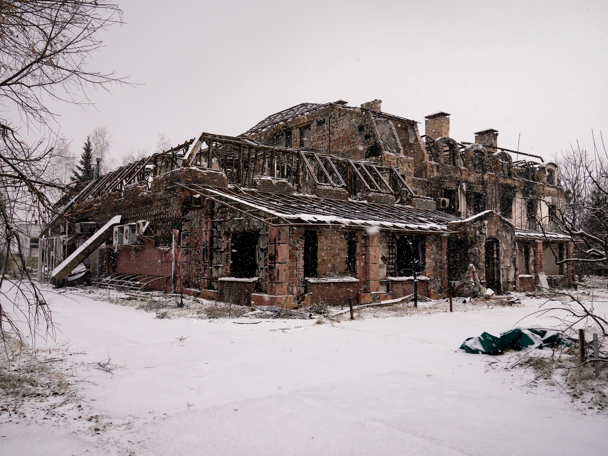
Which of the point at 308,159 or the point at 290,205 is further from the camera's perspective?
the point at 308,159

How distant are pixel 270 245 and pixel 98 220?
13.5 m

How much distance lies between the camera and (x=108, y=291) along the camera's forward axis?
16.2m

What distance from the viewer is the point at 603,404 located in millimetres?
4722

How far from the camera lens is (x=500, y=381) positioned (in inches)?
227

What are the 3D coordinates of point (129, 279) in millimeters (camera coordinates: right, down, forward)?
(-7672, 2252, 18380)

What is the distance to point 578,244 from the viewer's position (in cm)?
624

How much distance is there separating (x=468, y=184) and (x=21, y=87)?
24376 millimetres

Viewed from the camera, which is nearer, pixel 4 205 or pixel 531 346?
pixel 4 205

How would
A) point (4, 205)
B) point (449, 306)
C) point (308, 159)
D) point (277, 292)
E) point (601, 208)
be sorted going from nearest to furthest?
point (4, 205), point (601, 208), point (277, 292), point (449, 306), point (308, 159)

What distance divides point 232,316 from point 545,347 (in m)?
7.08

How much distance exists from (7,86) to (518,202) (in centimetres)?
2947

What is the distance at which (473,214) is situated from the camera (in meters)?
25.3

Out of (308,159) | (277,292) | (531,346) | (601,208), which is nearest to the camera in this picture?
(601,208)

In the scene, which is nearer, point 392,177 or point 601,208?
point 601,208

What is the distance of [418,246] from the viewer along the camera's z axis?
1654 cm

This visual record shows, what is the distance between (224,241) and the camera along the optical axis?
1427 centimetres

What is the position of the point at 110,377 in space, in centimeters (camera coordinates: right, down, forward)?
(-257, 199, 555)

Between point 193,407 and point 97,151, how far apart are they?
38.7 meters

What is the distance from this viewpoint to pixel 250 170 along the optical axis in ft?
64.7

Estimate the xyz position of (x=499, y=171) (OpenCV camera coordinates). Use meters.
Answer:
(12.47, -3.65, 27.66)

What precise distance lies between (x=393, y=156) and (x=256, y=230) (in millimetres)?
11804

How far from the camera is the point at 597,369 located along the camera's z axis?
5289 mm
